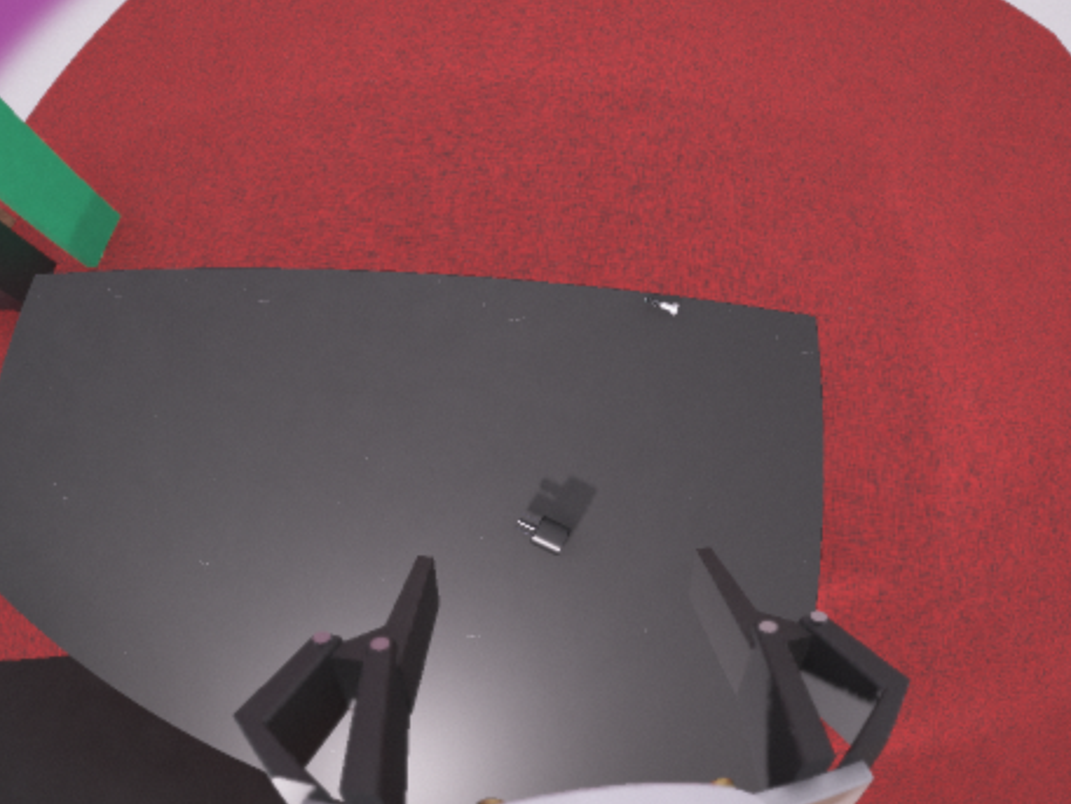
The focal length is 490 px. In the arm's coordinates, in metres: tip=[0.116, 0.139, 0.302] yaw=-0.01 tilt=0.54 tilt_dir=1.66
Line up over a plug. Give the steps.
Plug: pixel (547, 533)
Where the gripper would land: (564, 553)
Error right in the image: about -0.013 m
Error up in the image: about 0.017 m
Image right, in the arm's axes = (cos(yaw), sin(yaw)) = (cos(-0.01), sin(-0.01)) = (1.000, -0.010)
Image up, in the arm's axes = (-sin(yaw), cos(yaw)) = (0.010, 1.000)
Move = error right * image right + error up * image up = -0.013 * (1.000, -0.010) + 0.017 * (0.010, 1.000) = (-0.013, 0.017) m
Target = tip + move = (0.116, 0.139) + (-0.013, 0.017) = (0.103, 0.156) m
Distance to move = sqrt((-0.013)^2 + 0.017^2) = 0.021 m
Lined up before the move (within 0.02 m)? 0.021 >= 0.02, so no
